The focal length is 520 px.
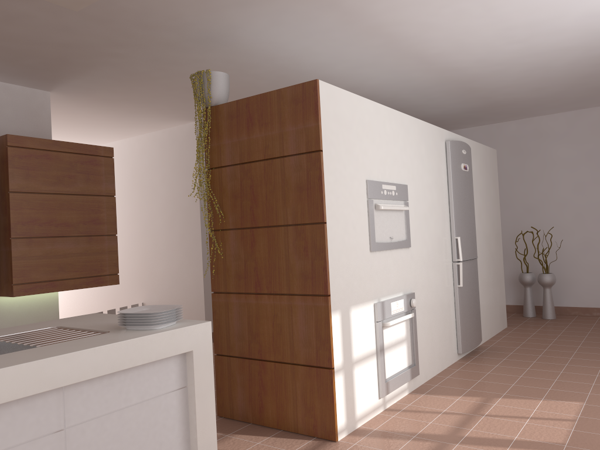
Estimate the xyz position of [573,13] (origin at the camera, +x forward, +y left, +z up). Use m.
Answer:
(3.41, -1.79, 1.38)

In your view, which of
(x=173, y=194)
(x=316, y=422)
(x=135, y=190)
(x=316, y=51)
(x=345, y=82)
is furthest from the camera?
(x=135, y=190)

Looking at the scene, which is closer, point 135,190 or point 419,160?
point 419,160

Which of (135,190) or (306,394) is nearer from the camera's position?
(306,394)

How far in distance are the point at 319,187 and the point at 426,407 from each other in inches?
63.1

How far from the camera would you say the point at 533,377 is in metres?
3.85

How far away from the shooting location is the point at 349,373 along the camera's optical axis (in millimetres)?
2986

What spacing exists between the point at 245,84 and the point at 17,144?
1881 millimetres

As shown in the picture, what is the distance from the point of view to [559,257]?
6.46 m

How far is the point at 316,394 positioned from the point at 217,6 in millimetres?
2297

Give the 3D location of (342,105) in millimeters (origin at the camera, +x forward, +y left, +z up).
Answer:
(3094, -253, 710)

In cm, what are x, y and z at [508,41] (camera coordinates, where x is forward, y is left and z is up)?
(385, -154, 136)

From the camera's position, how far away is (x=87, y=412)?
173 cm

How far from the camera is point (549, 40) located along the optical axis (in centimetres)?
388

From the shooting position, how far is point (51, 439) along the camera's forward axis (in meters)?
1.63

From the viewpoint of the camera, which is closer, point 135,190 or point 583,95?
point 583,95

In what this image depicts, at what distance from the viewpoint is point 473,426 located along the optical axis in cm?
296

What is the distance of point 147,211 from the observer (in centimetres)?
639

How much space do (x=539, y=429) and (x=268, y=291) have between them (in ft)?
5.56

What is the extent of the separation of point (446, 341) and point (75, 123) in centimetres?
445

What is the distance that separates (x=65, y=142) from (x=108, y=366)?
2960mm

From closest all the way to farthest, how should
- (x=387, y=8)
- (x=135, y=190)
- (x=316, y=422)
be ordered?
(x=316, y=422)
(x=387, y=8)
(x=135, y=190)

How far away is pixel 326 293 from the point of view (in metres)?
2.86
